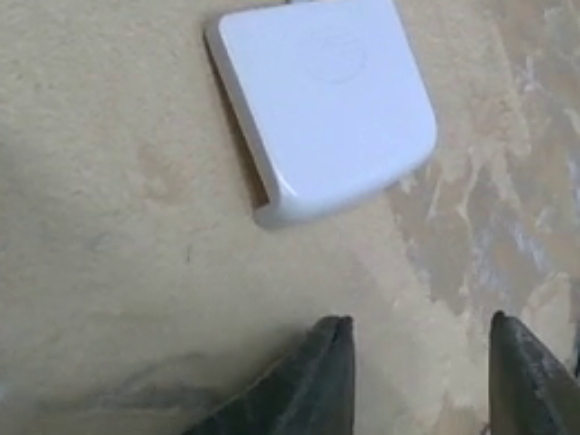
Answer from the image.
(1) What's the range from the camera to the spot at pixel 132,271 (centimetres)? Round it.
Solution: The spot at pixel 132,271 sits about 12 centimetres away.
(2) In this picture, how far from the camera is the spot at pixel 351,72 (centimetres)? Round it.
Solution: About 16 centimetres from the camera.
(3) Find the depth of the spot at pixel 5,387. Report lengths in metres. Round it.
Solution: The camera is 0.11 metres from the spot at pixel 5,387.
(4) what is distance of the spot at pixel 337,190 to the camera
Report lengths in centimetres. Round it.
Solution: Depth: 15 centimetres.
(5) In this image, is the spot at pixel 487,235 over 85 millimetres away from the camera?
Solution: yes
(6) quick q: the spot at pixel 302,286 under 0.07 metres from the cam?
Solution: no
